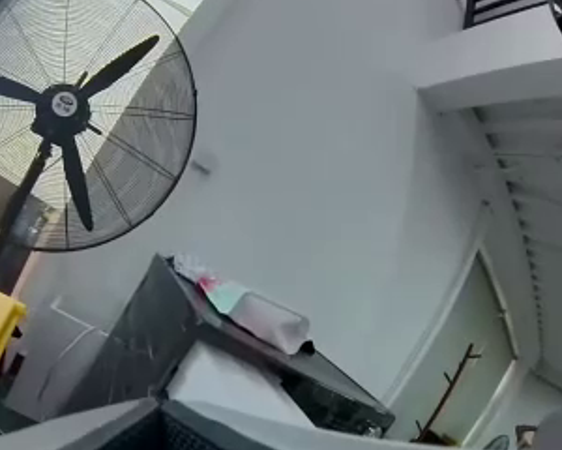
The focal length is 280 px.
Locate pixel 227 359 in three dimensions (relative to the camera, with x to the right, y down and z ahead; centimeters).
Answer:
(-6.6, 19.1, 37.5)

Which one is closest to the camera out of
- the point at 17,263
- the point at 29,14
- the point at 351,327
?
the point at 29,14

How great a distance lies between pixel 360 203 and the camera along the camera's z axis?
1.55 m

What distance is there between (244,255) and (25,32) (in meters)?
1.09

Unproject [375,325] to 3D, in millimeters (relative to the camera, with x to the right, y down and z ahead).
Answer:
(599, 582, 1755)

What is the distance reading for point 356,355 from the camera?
5.597 ft

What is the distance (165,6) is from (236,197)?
1.16 meters

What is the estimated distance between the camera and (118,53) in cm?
63.6

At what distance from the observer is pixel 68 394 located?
0.68 meters

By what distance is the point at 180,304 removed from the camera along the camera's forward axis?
41.9 centimetres

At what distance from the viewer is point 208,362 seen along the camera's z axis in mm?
338

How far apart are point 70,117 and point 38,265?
23.44 inches

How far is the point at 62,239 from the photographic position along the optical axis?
60.2 cm

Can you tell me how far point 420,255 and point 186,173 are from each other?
1572mm

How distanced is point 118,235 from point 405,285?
5.705ft

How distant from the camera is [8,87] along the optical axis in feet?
1.47

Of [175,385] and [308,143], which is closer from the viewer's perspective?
[175,385]

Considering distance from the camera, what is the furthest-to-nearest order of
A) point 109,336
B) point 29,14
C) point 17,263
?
1. point 17,263
2. point 109,336
3. point 29,14

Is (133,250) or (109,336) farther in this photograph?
(133,250)

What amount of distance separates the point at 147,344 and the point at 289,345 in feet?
0.85

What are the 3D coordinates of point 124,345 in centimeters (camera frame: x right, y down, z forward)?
(-33.7, 27.6, 53.0)

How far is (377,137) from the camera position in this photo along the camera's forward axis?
1.59 meters

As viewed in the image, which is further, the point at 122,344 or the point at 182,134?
the point at 182,134
